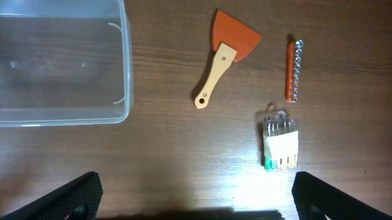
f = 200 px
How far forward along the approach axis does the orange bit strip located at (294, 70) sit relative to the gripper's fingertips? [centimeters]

32.0

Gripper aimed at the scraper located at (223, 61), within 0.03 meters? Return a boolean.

False

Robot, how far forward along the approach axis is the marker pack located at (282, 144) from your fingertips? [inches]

10.3

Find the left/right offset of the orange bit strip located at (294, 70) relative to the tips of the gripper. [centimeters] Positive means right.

19.6

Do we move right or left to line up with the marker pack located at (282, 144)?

right

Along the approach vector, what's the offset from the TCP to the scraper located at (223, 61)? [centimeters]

30.6

